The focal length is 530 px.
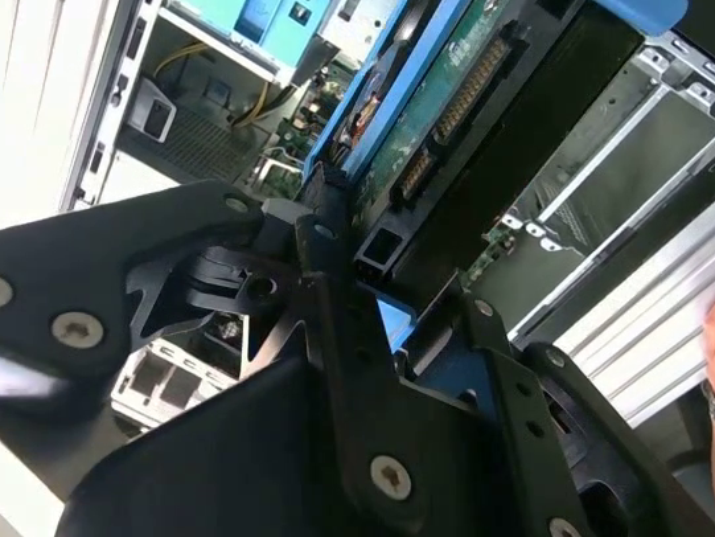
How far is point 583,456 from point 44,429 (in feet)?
0.311

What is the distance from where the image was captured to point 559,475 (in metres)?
0.080

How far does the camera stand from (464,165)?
0.113 metres

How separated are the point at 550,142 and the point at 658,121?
0.350 meters

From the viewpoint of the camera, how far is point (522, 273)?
0.457m

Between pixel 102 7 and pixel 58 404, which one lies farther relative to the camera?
pixel 102 7

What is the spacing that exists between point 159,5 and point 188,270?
0.260m

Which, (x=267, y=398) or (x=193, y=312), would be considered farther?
(x=193, y=312)

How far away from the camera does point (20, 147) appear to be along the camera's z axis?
553 mm

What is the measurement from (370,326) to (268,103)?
41.7 cm

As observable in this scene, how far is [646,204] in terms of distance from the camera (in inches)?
12.79

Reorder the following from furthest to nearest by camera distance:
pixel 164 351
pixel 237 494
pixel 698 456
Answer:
pixel 698 456
pixel 164 351
pixel 237 494

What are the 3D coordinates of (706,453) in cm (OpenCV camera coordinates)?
(47.8, 25.2, 73.6)

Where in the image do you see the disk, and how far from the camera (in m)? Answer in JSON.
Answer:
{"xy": [450, 91], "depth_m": 0.112}

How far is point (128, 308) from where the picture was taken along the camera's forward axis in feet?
0.242

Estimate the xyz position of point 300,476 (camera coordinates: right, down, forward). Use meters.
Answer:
(-0.007, 0.027, 0.068)

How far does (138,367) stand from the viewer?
2.268 feet

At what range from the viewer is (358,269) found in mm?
127
